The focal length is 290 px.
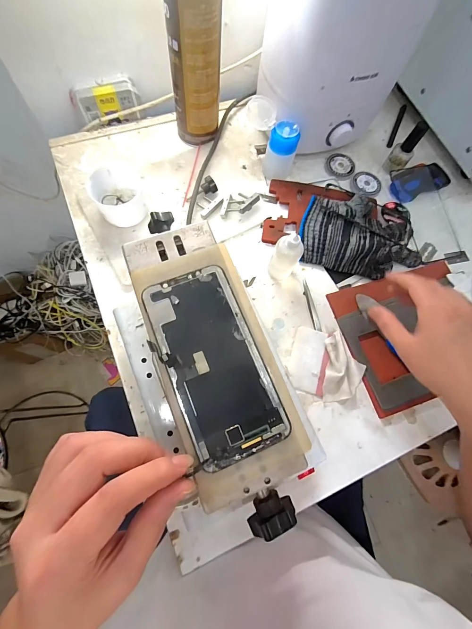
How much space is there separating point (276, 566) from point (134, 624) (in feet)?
0.426

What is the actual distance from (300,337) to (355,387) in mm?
92

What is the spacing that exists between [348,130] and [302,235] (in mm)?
167

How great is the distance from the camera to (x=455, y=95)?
437 mm

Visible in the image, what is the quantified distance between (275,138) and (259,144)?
0.083 metres

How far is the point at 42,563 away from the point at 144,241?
0.676 ft

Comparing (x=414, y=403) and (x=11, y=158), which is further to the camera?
(x=11, y=158)

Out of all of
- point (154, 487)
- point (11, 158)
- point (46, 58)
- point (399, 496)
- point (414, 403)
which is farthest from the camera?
point (399, 496)

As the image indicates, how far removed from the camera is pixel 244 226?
16.50 inches

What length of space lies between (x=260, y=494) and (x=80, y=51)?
569 mm

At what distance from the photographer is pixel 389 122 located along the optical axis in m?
0.514

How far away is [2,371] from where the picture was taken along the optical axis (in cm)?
107.6

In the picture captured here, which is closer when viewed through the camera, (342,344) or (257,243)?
(342,344)

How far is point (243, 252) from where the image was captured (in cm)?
41.2

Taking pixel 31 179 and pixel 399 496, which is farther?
pixel 399 496

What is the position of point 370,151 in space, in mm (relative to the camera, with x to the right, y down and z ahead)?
(228, -278, 488)

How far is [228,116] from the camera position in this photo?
48.4cm

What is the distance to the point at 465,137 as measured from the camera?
1.454 ft

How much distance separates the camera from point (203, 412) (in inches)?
7.82

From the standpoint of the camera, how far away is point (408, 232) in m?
0.429

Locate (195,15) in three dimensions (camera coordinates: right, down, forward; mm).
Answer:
(-43, -318, 305)

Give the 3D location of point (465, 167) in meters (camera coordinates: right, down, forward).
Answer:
(0.366, -0.235, 0.459)

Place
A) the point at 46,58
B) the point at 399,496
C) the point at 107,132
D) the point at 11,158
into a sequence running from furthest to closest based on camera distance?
the point at 399,496 → the point at 11,158 → the point at 107,132 → the point at 46,58
